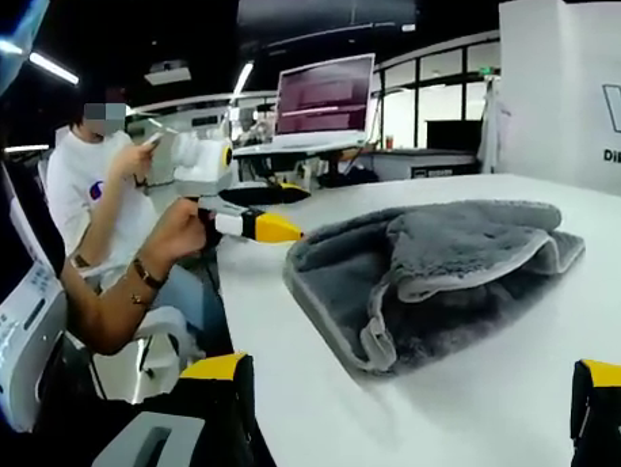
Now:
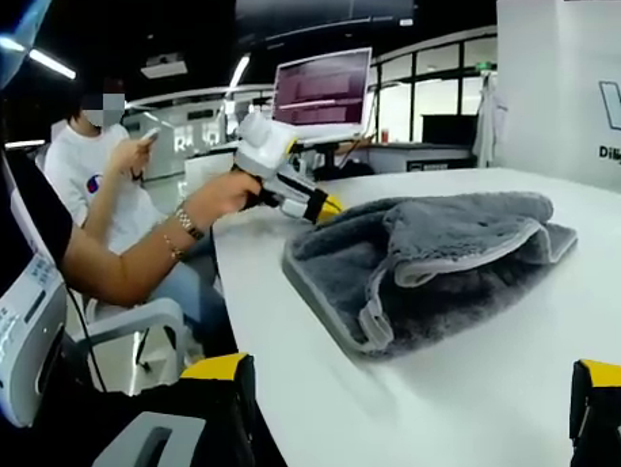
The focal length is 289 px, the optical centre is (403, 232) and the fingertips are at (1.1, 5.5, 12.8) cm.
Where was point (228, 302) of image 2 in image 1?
[229, 314]
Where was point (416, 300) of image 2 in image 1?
[420, 316]
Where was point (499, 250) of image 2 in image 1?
[507, 265]
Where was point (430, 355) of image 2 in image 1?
[434, 372]
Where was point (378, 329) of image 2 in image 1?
[380, 349]
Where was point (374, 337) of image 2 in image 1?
[376, 357]
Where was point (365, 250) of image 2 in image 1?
[368, 261]
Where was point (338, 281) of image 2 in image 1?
[340, 295]
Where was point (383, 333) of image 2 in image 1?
[384, 353]
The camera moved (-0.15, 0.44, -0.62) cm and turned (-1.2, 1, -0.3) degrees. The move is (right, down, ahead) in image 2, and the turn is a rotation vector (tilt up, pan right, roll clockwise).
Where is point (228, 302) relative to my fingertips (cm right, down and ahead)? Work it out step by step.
In image 1: (229, 314)
Lens distortion: too large to triangulate
Depth ~ 21.0 cm
Right of the camera ~ -15.0 cm
Down from the camera ~ 6.0 cm
From the fingertips = (right, down, depth) - fingertips = (-15.0, 6.0, 21.0) - (1.1, 5.5, 12.8) = (-16.1, 0.5, 8.2) cm
Between the fingers? no
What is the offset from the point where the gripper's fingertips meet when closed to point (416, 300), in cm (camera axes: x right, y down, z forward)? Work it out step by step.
In image 1: (420, 316)
Lens distortion: small
Corrected for the turn = (420, 316) rotated by (1.2, -1, 0.3) degrees = (414, 309)
Shift in y = 309 - 300 = 9 px, too small to triangulate
Depth ~ 21.9 cm
Right of the camera = (x - centre x) * depth / focal length = (416 - 403) * 21.9 / 289 = 1.0 cm
Down from the camera = (y - centre y) * depth / focal length = (300 - 232) * 21.9 / 289 = 5.2 cm
From the fingertips = (right, down, depth) - fingertips = (1.0, 5.2, 21.9) - (1.1, 5.5, 12.8) = (-0.1, -0.3, 9.1) cm
Between the fingers? no
